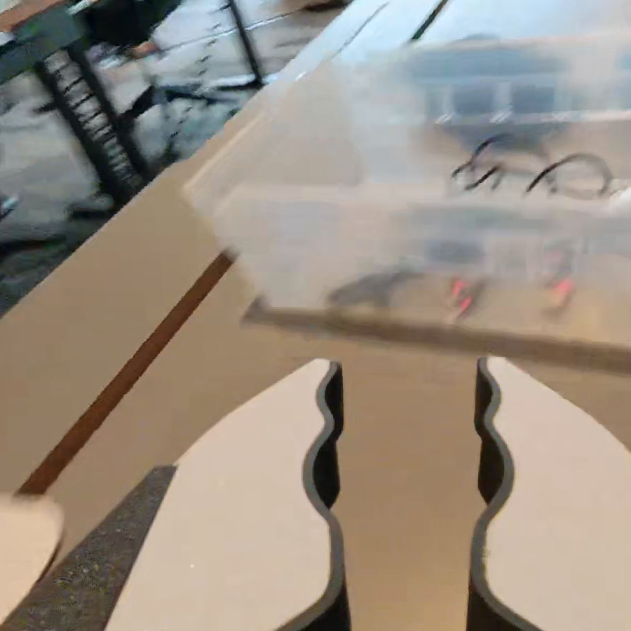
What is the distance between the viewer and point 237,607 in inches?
2.64

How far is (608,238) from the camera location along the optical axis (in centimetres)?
26.6

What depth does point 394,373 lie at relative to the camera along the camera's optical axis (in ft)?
1.146

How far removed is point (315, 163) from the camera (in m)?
0.490

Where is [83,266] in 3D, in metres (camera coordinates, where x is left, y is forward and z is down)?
(0.199, 0.563, -0.036)

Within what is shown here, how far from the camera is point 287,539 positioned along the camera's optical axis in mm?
76

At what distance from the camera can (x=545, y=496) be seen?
7.8 centimetres

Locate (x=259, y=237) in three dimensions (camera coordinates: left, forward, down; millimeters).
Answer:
(31, 384, -46)

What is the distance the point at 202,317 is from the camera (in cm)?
45.2

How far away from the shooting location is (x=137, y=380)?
0.417 metres

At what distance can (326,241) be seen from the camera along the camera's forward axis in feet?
1.184
